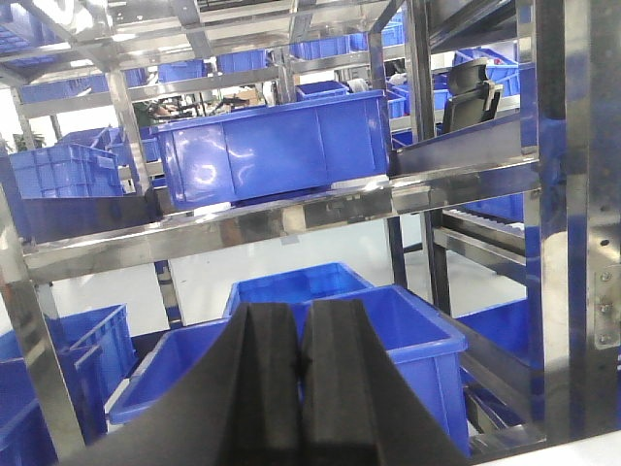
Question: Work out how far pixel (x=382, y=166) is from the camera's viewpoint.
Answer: 96.6cm

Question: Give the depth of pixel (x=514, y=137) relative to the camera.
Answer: 68.6cm

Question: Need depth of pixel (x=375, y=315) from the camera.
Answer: 95.1cm

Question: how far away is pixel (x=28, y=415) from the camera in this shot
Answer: 65.6cm

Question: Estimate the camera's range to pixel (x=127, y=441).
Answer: 7.0cm

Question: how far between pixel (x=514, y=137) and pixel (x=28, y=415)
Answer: 77.3cm

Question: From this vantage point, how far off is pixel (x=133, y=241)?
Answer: 54.3cm

